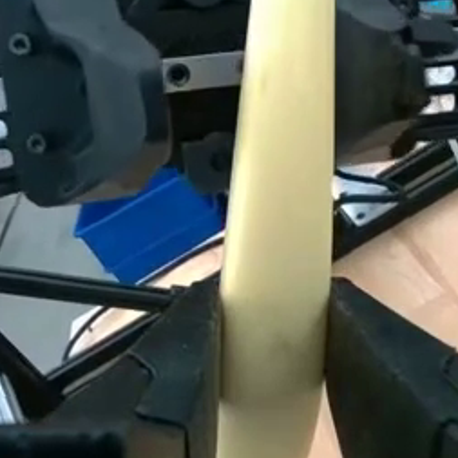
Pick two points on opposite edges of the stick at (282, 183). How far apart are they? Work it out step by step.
Physical size ≈ 1.6 cm
Opposite edges: (232, 182), (330, 184)
Apparent size = √((330 − 232)² + (184 − 182)²) = 98 px
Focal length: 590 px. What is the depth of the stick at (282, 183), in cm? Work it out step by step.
Distance from the camera = focal length × physical size / apparent size = 590 × 1.6 / 98 = 9.6 cm
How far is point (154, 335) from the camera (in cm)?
8.0
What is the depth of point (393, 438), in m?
0.069
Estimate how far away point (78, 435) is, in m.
0.034
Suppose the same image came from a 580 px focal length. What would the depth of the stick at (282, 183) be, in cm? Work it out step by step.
Distance from the camera = focal length × physical size / apparent size = 580 × 1.6 / 98 = 9.5 cm
